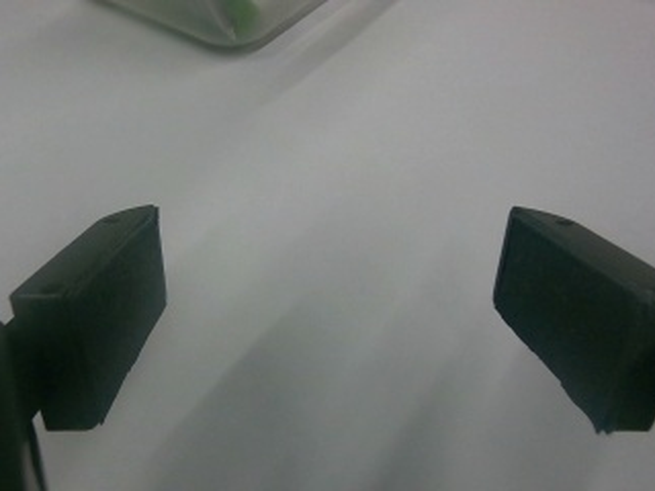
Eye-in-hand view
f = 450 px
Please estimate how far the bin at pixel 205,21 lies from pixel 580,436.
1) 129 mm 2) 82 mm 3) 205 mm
3
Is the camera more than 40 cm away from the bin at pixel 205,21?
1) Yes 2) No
2
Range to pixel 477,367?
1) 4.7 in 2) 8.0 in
1
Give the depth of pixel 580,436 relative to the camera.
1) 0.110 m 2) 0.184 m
1
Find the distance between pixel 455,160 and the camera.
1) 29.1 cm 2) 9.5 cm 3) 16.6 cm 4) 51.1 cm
3
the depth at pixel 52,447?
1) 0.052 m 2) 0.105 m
2
